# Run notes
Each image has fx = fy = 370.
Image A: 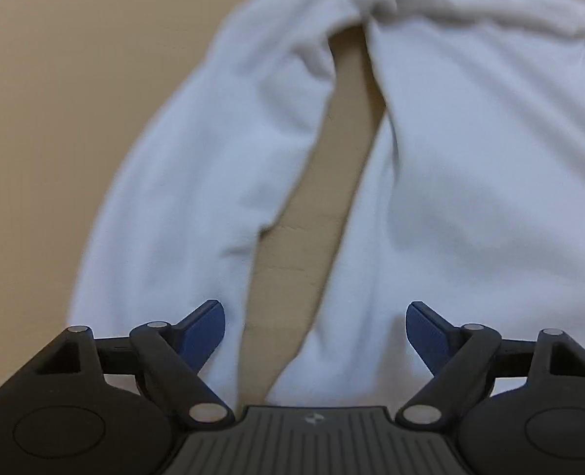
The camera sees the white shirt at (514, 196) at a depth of 18.0cm.
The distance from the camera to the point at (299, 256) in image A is 17.9cm.
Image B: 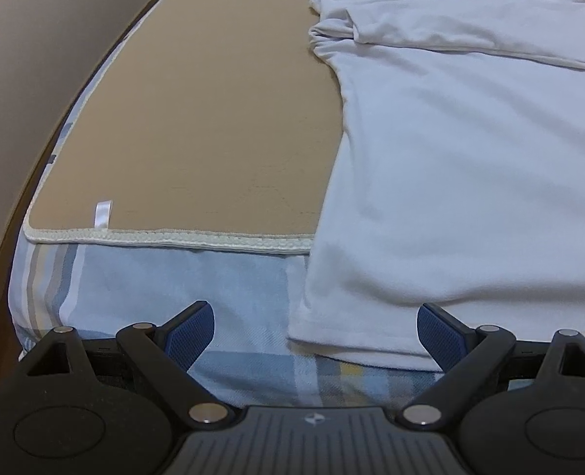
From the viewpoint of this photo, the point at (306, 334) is 25.9cm away.
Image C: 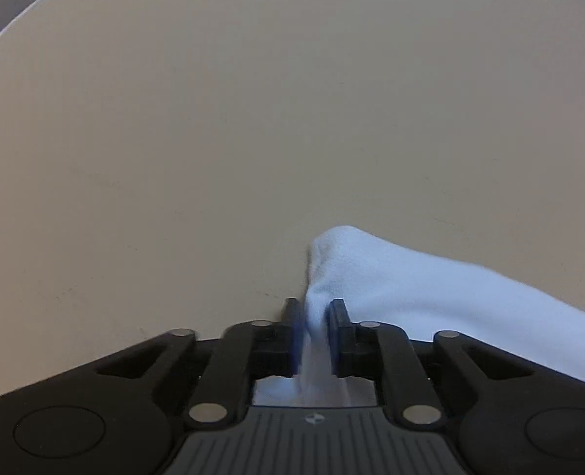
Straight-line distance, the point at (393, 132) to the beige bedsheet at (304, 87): 6.9cm.
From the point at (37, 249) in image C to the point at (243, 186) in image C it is 13.3cm.
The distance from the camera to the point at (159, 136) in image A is 18.0cm.
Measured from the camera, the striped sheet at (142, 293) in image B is 30.9cm away.
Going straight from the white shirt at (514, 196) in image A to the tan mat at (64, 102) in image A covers 28.5cm.
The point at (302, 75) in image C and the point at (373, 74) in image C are 5.5cm apart.
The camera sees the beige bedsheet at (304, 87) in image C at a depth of 24.6cm.
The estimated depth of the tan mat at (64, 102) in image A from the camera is 20.4cm.
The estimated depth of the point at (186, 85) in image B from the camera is 43.6cm.
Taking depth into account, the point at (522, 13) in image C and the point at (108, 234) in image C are 50.9cm apart.
